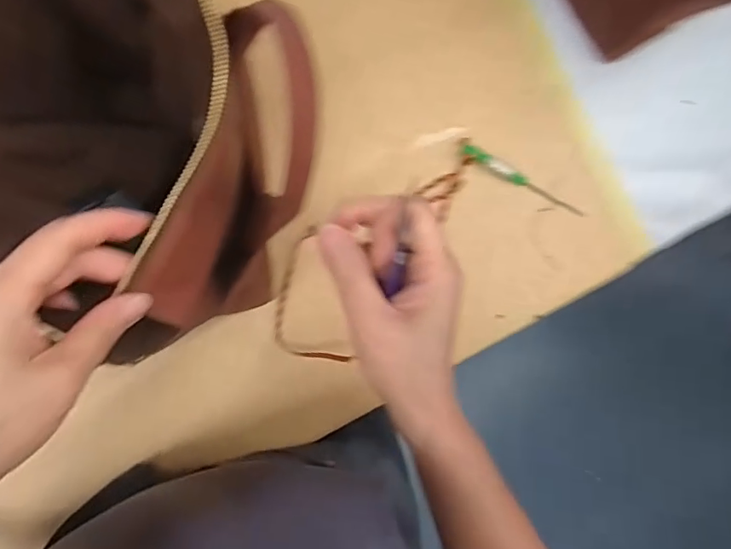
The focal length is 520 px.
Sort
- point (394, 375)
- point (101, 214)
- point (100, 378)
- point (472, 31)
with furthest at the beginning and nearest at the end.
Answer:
1. point (472, 31)
2. point (100, 378)
3. point (394, 375)
4. point (101, 214)

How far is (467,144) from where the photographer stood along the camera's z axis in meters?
0.479

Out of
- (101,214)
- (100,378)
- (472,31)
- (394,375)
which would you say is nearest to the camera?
(101,214)

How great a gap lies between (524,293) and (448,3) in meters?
0.281

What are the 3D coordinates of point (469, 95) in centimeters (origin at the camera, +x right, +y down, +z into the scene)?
(9.9, -17.0, 49.3)

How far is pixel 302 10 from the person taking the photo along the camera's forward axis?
50.6 centimetres

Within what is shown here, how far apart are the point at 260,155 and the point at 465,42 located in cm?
28.6

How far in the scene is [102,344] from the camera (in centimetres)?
26.1

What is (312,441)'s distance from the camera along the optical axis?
473mm

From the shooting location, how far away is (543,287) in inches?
19.06

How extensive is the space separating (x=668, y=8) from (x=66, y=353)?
0.483 meters

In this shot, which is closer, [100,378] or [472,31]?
[100,378]

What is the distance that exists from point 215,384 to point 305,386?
0.261 ft

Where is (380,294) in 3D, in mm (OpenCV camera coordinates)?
(8, 11, 277)

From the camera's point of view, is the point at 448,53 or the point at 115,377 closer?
the point at 115,377

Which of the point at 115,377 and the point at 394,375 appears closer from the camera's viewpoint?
the point at 394,375

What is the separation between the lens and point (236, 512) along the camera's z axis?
0.919 ft

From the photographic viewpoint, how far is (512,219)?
0.483m

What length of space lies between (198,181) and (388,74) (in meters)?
0.303

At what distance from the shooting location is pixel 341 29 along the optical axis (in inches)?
20.06

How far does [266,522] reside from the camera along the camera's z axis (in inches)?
10.48

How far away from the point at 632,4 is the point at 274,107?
1.073ft

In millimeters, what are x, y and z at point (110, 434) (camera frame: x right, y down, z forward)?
(-221, 139, 448)
